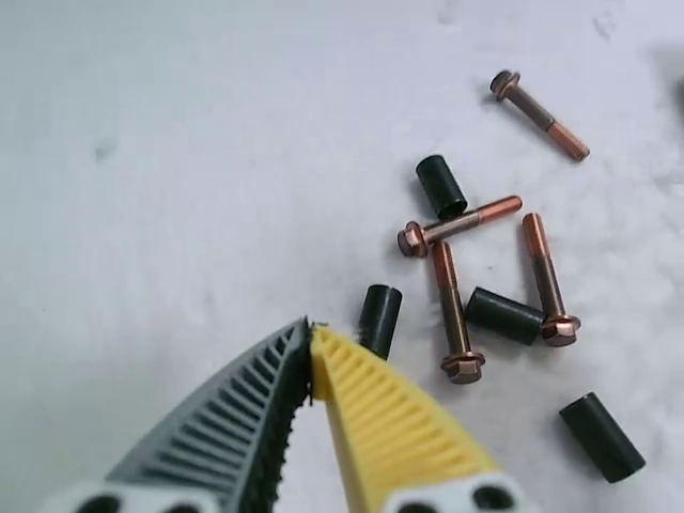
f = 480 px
Report the depth value at the point at 28,53. Use cm. Use a full sentence.
Answer:
The image puts the point at 28,53 at a depth of 34.6 centimeters.
How far away from the viewer does the point at 644,45 sit (cm)? Use a full sentence.
Answer:
The camera is separated from the point at 644,45 by 33.4 centimeters.
Please estimate how far the point at 644,45 lies from the point at 277,108. Use cm. Use a full sentence.
Answer:
Between the point at 644,45 and the point at 277,108, the distance is 25.8 centimeters.
From where this photo was taken, how far away is the point at 277,108 (cm)? Use a full sentence.
Answer:
Measured from the camera, the point at 277,108 is 31.5 centimeters away.
Range to the point at 129,151 (cm)? Use a full sentence.
Answer:
In this image, the depth of the point at 129,151 is roughly 30.0 centimeters.
